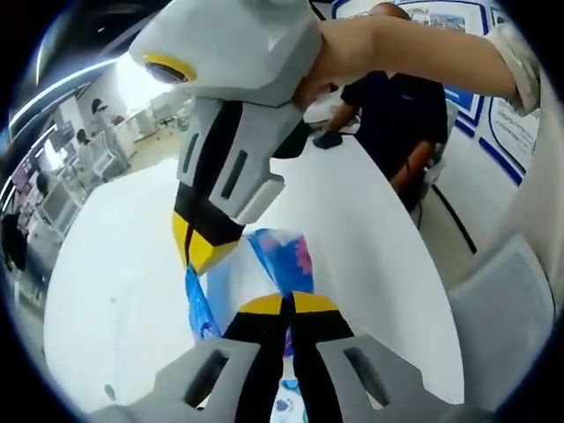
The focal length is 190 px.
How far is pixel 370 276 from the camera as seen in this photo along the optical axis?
0.789ft

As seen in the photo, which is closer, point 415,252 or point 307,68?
point 307,68

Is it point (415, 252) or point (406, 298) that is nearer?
point (406, 298)

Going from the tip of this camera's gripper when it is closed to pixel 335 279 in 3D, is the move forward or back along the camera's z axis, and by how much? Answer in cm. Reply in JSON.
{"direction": "forward", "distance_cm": 11.9}

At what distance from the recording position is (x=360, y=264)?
255mm

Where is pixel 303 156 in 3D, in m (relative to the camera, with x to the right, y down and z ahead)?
(0.038, -0.137, 0.462)

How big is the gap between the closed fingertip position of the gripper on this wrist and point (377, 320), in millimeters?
168

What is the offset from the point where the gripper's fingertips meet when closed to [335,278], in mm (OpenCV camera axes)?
(68, 45, 121)

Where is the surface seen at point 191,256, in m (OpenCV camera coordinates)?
(-0.064, 0.030, 0.108)

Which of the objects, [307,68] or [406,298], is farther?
[406,298]

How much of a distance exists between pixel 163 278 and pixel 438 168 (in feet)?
3.805

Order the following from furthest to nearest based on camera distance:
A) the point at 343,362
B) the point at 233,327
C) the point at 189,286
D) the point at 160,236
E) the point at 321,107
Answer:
1. the point at 321,107
2. the point at 160,236
3. the point at 189,286
4. the point at 233,327
5. the point at 343,362

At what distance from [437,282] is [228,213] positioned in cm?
31.6

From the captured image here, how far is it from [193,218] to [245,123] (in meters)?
0.066

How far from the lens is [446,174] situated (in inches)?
48.46

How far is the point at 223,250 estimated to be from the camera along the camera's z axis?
0.351 feet

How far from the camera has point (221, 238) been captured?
0.099 metres

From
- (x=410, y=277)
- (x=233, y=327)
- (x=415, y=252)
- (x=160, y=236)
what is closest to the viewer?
(x=233, y=327)

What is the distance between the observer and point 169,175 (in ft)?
1.531

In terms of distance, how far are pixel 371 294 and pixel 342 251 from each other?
0.082m

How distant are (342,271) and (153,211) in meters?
0.430

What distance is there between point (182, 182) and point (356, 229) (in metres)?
0.270

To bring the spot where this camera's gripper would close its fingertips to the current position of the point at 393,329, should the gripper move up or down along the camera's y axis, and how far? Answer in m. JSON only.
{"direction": "down", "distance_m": 0.108}

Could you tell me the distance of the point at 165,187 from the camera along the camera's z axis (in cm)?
42.9

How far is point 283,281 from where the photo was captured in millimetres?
120

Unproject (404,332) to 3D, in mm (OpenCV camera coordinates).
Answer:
(156, 165, 173)

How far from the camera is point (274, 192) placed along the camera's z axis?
9.6 centimetres
